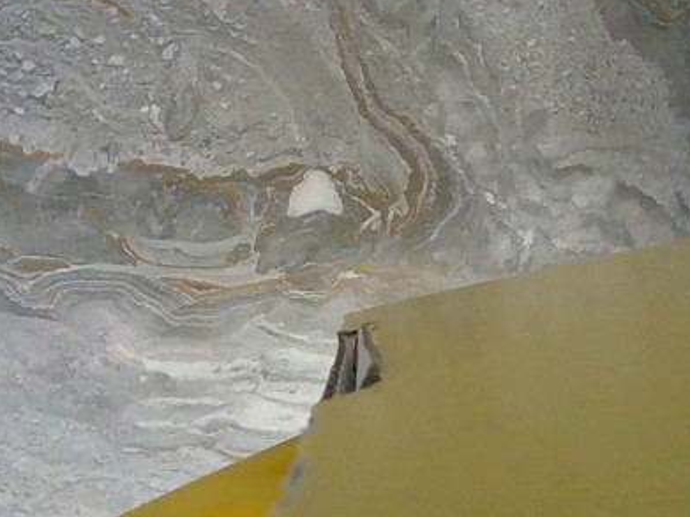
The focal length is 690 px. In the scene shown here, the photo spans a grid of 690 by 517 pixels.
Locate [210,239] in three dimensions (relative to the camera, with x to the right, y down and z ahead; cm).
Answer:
(-4.6, -0.7, 23.9)

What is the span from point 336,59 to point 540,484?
18.8cm

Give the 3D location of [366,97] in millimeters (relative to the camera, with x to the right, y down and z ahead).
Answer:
(7, -57, 242)

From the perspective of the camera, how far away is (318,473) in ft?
0.256

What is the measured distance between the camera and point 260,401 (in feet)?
0.907

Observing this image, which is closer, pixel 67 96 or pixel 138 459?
pixel 67 96

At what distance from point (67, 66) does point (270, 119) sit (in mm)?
66

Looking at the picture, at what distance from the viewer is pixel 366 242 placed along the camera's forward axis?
267 millimetres

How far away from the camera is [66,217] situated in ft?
0.708

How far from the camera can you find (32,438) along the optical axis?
9.54 inches

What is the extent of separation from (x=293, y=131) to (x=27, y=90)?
84 millimetres

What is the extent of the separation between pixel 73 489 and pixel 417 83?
0.194 m

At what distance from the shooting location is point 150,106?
0.212 meters

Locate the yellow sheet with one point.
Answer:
(615, 440)

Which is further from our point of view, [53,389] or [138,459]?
[138,459]

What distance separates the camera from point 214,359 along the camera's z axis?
0.260 meters

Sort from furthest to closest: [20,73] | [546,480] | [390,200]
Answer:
[390,200] > [20,73] > [546,480]

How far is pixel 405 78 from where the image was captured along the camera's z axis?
0.803 ft
